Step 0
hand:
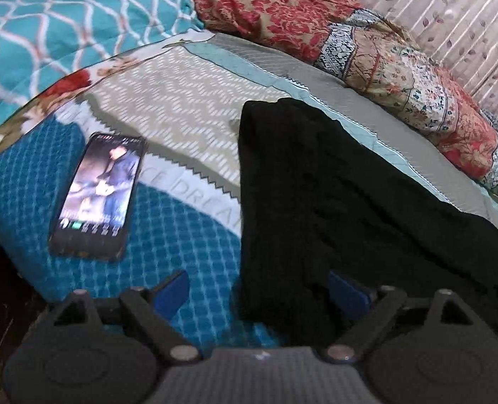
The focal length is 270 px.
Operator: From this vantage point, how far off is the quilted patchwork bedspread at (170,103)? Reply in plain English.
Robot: About 36.2 cm from the camera.
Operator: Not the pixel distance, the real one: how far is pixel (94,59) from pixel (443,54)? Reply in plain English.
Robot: Approximately 144.4 cm.
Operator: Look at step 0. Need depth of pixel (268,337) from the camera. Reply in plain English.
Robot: Pixel (268,337) sits about 20.7 cm away.
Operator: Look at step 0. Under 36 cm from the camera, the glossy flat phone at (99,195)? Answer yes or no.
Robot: yes
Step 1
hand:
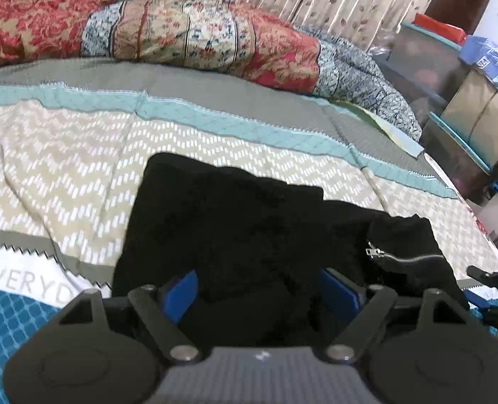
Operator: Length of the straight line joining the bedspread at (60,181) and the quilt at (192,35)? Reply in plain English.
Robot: They're about 49.7 cm apart.
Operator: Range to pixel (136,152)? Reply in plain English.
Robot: About 33.1 cm.
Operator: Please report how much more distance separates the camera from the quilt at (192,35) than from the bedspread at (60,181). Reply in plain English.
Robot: Approximately 31.0 cm.
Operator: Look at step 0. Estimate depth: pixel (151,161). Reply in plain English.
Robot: The camera is 28.9 cm from pixel (151,161).
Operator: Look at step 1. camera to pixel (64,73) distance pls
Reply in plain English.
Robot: It's 41.2 cm away.
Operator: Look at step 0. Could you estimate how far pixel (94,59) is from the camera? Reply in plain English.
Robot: 36.1 cm.
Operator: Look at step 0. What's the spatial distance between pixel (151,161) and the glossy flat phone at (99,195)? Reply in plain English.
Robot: ~7.5 cm
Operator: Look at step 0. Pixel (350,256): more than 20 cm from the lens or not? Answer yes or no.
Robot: yes
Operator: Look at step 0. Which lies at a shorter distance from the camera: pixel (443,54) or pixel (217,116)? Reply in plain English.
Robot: Pretty sure it's pixel (217,116).
